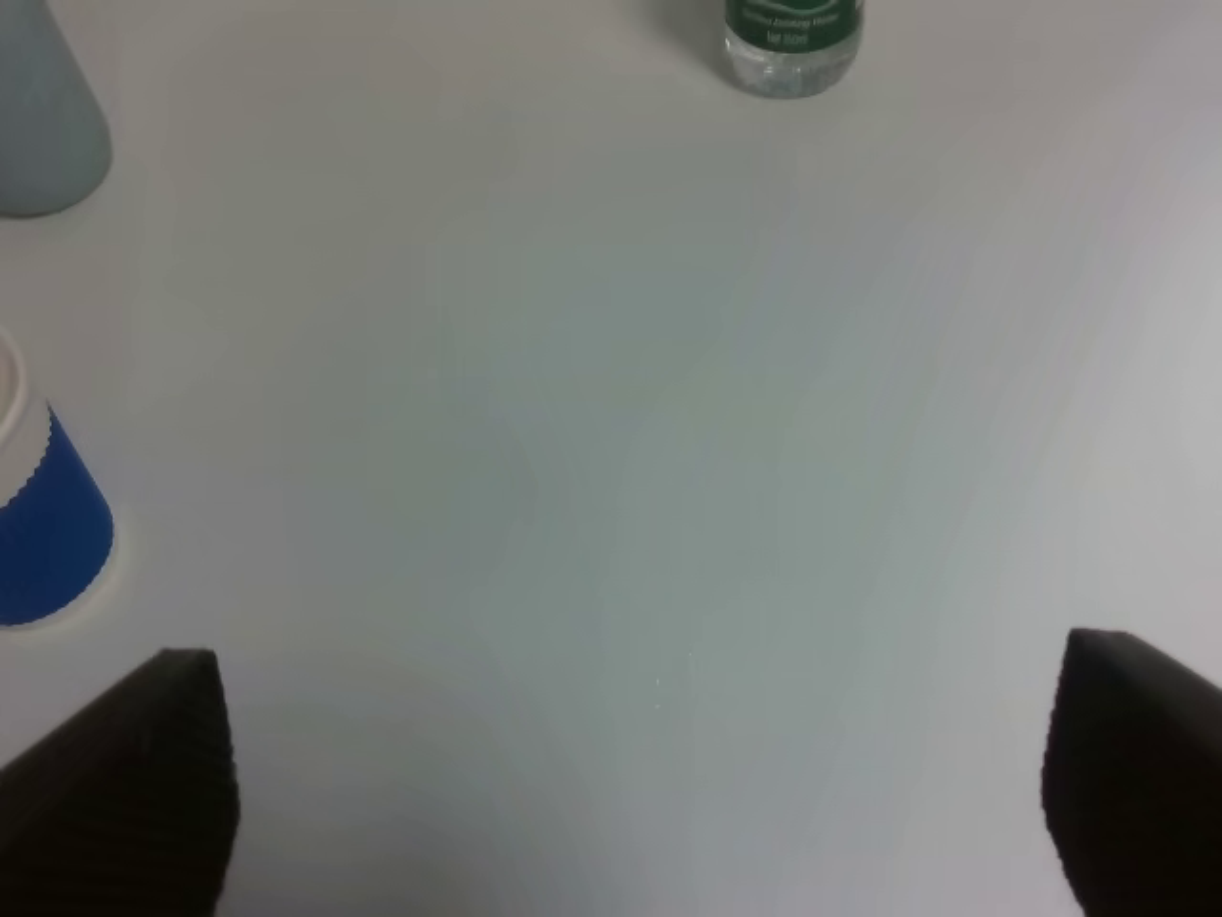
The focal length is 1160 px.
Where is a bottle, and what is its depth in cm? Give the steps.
Position in the image: (791, 48)
Endpoints: (728, 48), (858, 48)
Apparent size = 858 - 728 = 130 px
Physical size ≈ 5.8 cm
Distance = focal length × physical size / apparent size = 1160 × 5.8 / 130 = 51.8 cm
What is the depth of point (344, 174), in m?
0.490
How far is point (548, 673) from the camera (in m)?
0.349
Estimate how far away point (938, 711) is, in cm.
34.1
